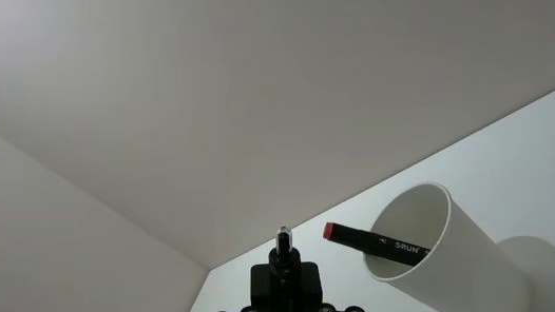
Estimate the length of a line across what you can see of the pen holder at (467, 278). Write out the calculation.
Actual size ~ 7.1 cm
Edge pixels: (416, 298), (486, 234)
Size in pixels = sqrt((486 - 416)**2 + (298 - 234)**2) = 95 px
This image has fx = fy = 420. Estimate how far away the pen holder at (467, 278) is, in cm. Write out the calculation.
Depth = focal length * actual size / size in pixels = 420 * 7.1 / 95 = 31.4 cm
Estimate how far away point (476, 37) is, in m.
0.442
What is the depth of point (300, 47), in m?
0.519
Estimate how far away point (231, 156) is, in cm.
70.6
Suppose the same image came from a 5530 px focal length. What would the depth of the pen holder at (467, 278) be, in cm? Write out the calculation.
Depth = focal length * actual size / size in pixels = 5530 * 7.1 / 95 = 413.3 cm
